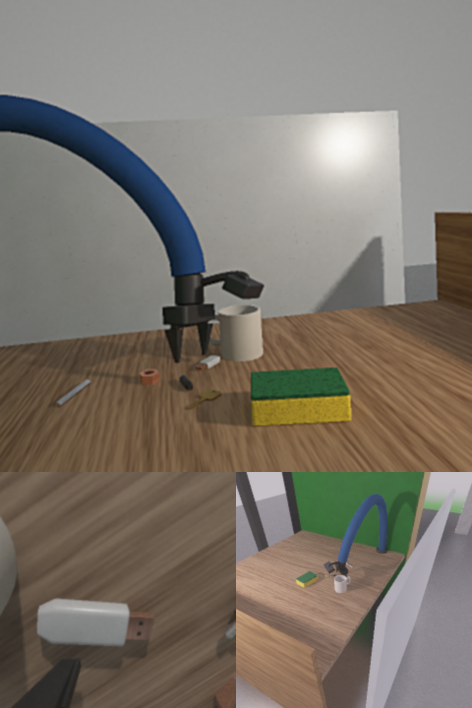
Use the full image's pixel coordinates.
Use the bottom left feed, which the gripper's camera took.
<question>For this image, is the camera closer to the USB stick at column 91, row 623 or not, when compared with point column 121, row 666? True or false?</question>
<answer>true</answer>
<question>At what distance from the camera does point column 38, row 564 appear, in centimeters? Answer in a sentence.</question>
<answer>The range from the camera to point column 38, row 564 is 11.9 cm.</answer>
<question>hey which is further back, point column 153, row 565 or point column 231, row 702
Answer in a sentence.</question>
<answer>Of point column 153, row 565 and point column 231, row 702, the one farther from the camera is point column 231, row 702.</answer>
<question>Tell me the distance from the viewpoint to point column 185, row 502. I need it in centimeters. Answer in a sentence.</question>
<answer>The camera is separated from point column 185, row 502 by 11.4 cm.</answer>
